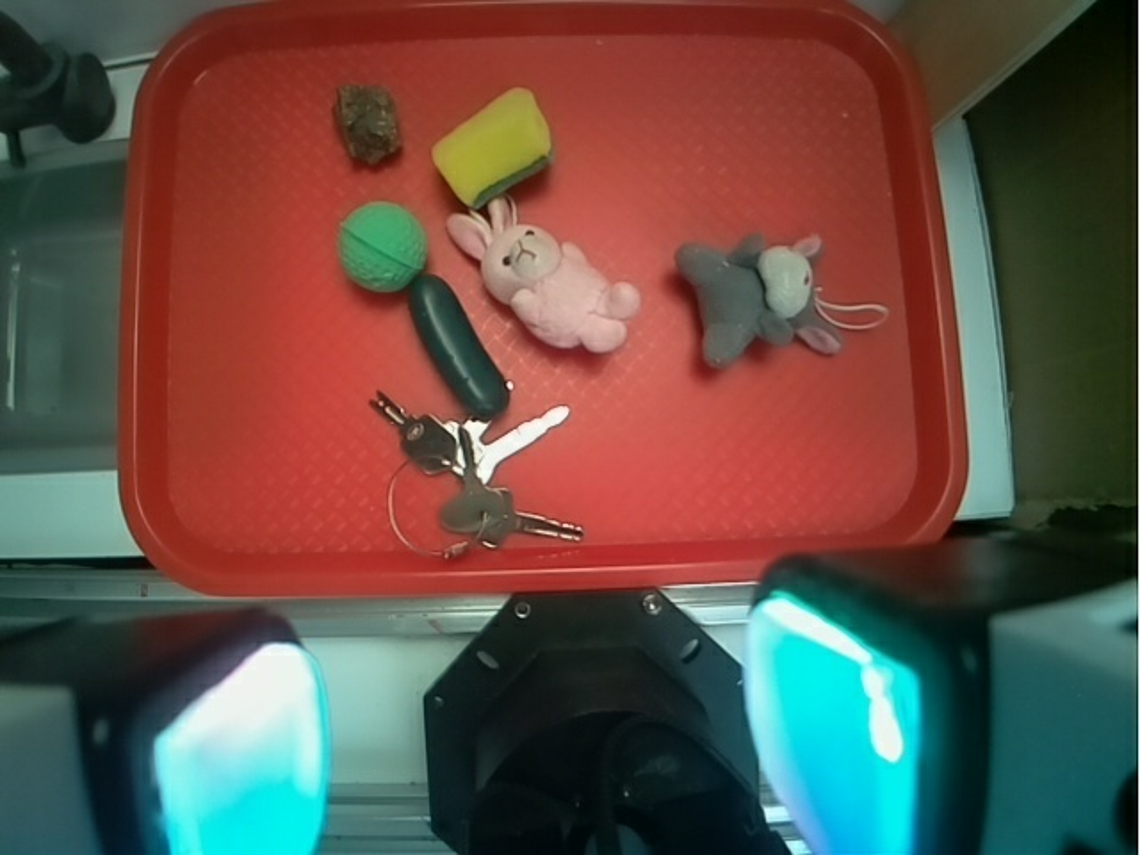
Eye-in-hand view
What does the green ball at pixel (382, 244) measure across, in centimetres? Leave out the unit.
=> 4
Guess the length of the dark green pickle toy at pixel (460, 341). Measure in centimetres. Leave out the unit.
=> 7
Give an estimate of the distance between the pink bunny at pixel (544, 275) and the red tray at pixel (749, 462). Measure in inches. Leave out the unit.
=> 5
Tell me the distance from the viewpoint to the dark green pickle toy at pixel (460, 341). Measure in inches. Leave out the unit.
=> 11
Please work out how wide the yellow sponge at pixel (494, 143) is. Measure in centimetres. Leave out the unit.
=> 4
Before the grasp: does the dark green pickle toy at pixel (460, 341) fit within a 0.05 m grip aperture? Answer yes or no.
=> yes
